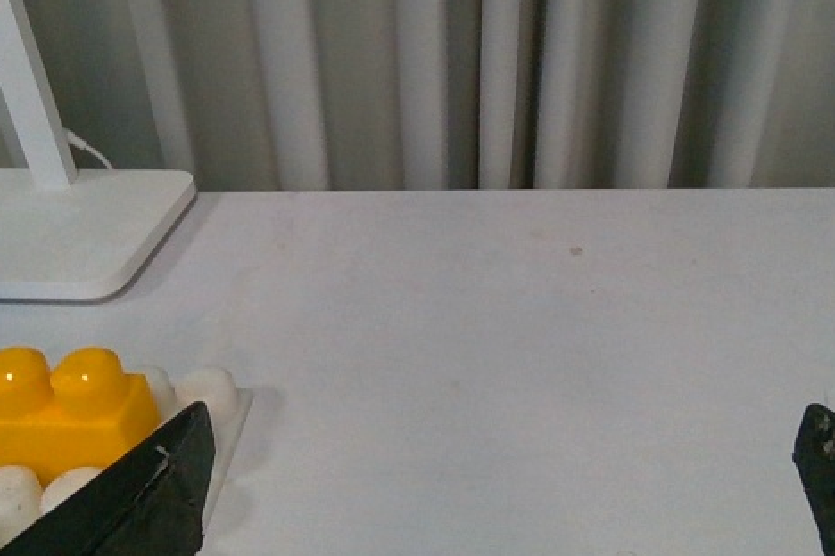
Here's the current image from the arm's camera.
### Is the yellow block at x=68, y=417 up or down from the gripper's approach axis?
Shift down.

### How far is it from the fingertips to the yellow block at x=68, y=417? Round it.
22 centimeters in a straight line.

